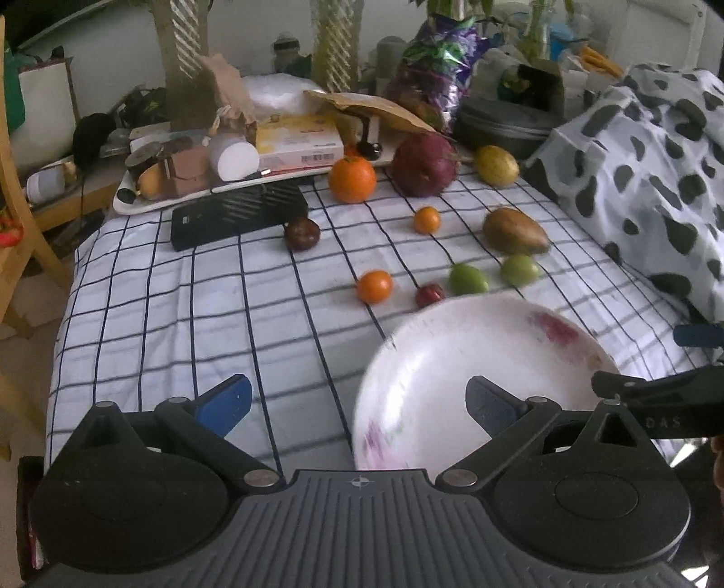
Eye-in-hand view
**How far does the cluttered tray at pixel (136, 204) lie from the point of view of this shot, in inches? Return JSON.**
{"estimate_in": 13.2}

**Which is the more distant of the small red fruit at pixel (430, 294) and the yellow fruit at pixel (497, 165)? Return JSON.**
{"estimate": "yellow fruit"}

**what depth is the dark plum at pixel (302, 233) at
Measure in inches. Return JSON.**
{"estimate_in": 11.5}

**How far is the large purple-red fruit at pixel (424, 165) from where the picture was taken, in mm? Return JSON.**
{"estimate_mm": 332}

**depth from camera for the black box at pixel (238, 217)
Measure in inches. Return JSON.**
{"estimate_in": 12.6}

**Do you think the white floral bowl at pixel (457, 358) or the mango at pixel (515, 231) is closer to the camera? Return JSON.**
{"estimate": "white floral bowl"}

